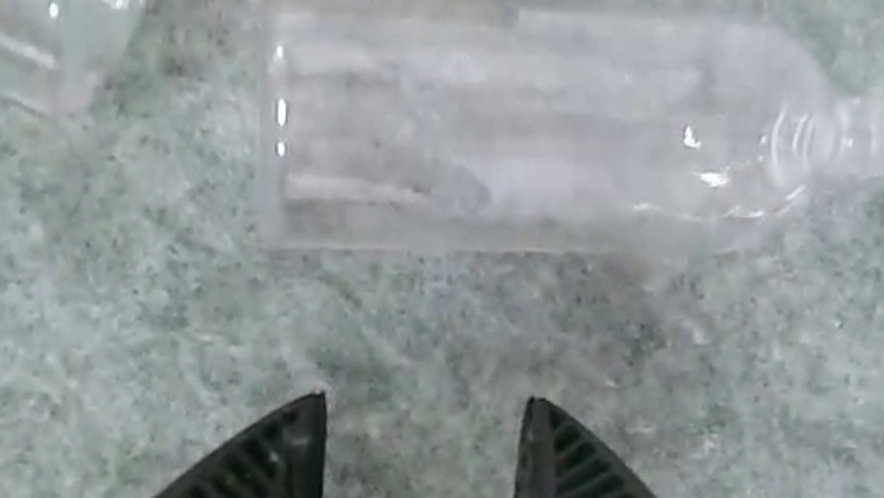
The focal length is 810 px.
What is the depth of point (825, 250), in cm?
17.3
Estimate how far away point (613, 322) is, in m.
0.16
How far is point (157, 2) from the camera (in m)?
0.15
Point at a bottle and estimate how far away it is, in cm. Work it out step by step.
Position in the image: (437, 121)
Opposite edges: (576, 250), (586, 13)
Size in pixels = √((586 − 576)² + (250 − 13)²) = 237 px
Physical size ≈ 5.0 cm
Distance = focal length × physical size / size in pixels = 810 × 5.0 / 237 = 17.1 cm
